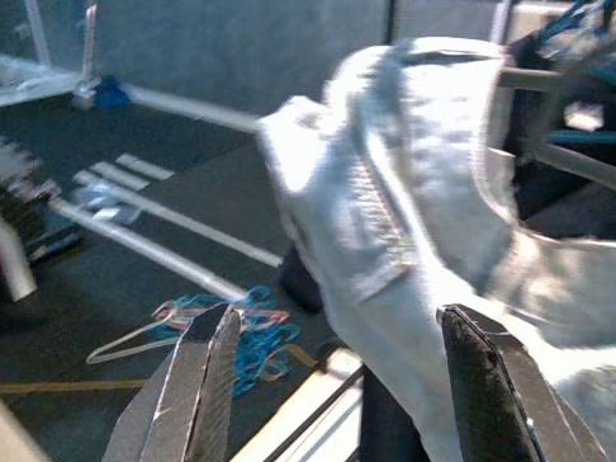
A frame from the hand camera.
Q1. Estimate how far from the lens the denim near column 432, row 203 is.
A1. It's 225 mm away.

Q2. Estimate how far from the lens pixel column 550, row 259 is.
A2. It's 215 mm away.

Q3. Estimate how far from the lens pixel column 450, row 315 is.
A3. It's 102 mm away.

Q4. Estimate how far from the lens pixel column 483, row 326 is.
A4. It's 91 mm away.

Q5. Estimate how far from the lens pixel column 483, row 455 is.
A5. It's 83 mm away.

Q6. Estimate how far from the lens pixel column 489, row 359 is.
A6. It's 85 mm away.

